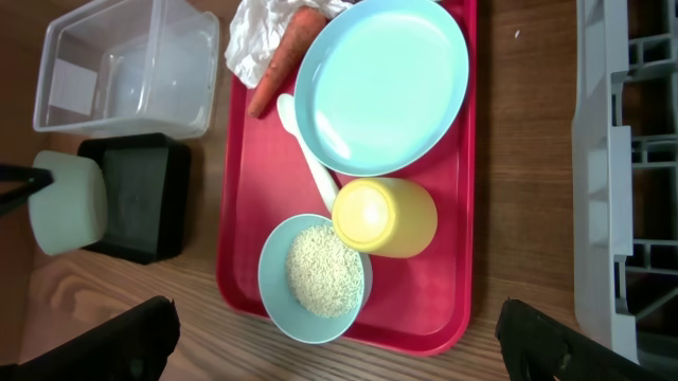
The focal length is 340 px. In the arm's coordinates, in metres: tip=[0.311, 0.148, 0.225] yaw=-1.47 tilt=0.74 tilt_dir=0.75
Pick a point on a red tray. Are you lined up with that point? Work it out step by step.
Red tray: pixel (413, 318)
Spot straight below the gripper: (462, 264)
Gap right in the image ≈ -0.047 m
Gap up in the image ≈ -0.050 m
Image right, in the arm's axes = (cos(yaw), sin(yaw)) = (cos(-1.47), sin(-1.47)) = (0.101, -0.995)
Image up, in the arm's axes = (-sin(yaw), cos(yaw)) = (0.995, 0.101)
Move = gap right × image right + gap up × image up = -0.047 × (0.101, -0.995) + (-0.050) × (0.995, 0.101) = (-0.054, 0.042) m
Target = tip + move = (0.311, 0.148) + (-0.054, 0.042) = (0.257, 0.190) m
Distance to move = √((-0.054)² + 0.042²) = 0.068 m
Lined up (within 0.02 m)? 0.068 ≥ 0.02, so no
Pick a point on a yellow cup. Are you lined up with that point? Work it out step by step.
Yellow cup: pixel (385, 216)
Spot straight below the gripper: (462, 264)
Gap right in the image ≈ -0.041 m
Gap up in the image ≈ 0.037 m
Image right, in the arm's axes = (cos(yaw), sin(yaw)) = (cos(-1.47), sin(-1.47)) = (0.101, -0.995)
Image up, in the arm's axes = (-sin(yaw), cos(yaw)) = (0.995, 0.101)
Move = gap right × image right + gap up × image up = -0.041 × (0.101, -0.995) + 0.037 × (0.995, 0.101) = (0.033, 0.045) m
Target = tip + move = (0.311, 0.148) + (0.033, 0.045) = (0.344, 0.193) m
Distance to move = √(0.033² + 0.045²) = 0.056 m
Lined up (within 0.02 m)? 0.056 ≥ 0.02, so no
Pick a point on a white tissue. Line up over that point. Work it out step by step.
White tissue: pixel (262, 17)
Spot straight below the gripper: (462, 264)
Gap right in the image ≈ -0.217 m
Gap up in the image ≈ 0.287 m
Image right, in the arm's axes = (cos(yaw), sin(yaw)) = (cos(-1.47), sin(-1.47)) = (0.101, -0.995)
Image up, in the arm's axes = (-sin(yaw), cos(yaw)) = (0.995, 0.101)
Move = gap right × image right + gap up × image up = -0.217 × (0.101, -0.995) + 0.287 × (0.995, 0.101) = (0.264, 0.245) m
Target = tip + move = (0.311, 0.148) + (0.264, 0.245) = (0.575, 0.393) m
Distance to move = √(0.264² + 0.245²) = 0.360 m
Lined up already (within 0.02 m)? 0.360 ≥ 0.02, so no
